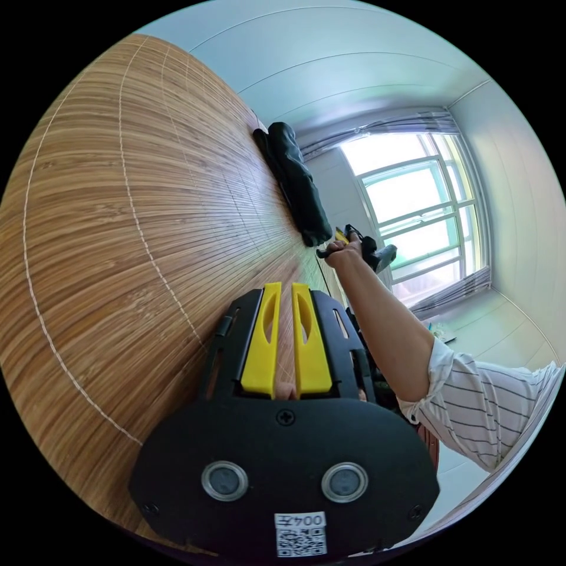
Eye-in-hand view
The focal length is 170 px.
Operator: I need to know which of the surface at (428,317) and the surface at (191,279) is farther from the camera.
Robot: surface at (428,317)
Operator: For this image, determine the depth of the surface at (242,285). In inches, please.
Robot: 6.1
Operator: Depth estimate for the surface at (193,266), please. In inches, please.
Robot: 4.2
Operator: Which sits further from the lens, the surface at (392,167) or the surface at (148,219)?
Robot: surface at (392,167)
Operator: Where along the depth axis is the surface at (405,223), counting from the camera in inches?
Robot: 73.2
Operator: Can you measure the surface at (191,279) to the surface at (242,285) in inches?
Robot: 2.2
